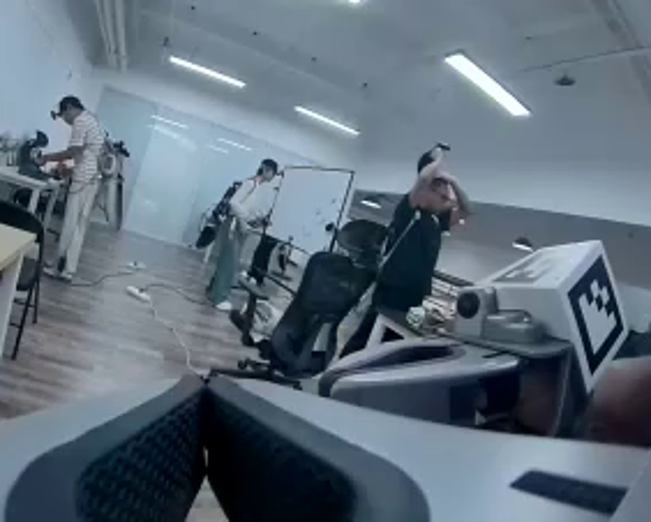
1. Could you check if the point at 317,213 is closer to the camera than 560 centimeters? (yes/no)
yes
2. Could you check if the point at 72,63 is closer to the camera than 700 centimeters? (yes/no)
yes
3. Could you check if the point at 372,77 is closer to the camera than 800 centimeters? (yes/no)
yes
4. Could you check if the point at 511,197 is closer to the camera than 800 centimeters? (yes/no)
yes
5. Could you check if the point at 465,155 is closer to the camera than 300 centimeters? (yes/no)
no
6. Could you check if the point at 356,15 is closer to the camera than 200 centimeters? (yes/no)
no
